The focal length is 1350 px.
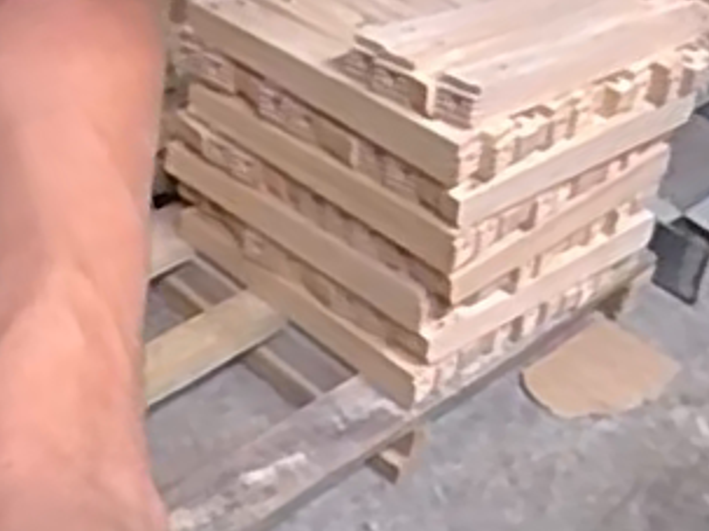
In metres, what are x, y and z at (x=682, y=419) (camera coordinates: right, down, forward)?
(0.430, 0.202, 1.770)

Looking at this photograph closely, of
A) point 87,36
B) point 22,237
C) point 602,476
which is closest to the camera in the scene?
point 22,237

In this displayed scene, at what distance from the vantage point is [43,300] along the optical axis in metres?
0.28

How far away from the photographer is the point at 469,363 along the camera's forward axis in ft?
5.35

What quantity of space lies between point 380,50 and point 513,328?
0.42 m

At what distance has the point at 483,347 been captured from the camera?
1639mm

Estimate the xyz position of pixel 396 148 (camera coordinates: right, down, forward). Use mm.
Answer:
(46, -126, 1454)

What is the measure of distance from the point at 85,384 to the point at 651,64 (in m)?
1.41

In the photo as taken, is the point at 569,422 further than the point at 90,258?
Yes

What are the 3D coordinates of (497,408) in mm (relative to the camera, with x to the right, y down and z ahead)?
(182, 181, 1720)

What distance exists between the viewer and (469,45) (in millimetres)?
1512

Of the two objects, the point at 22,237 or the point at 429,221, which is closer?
the point at 22,237

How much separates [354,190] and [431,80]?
184mm

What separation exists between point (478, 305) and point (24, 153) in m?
1.29

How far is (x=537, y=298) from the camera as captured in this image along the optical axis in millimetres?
1689

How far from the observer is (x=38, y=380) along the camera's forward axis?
0.27 meters

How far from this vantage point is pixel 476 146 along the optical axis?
140.3cm

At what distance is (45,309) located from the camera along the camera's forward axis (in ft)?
0.93

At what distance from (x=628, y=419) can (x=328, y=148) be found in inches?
22.26

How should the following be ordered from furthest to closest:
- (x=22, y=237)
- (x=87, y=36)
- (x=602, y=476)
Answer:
(x=602, y=476) → (x=87, y=36) → (x=22, y=237)

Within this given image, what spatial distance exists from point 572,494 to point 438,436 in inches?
6.92

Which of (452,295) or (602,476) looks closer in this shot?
(452,295)

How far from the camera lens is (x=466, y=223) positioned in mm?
1436
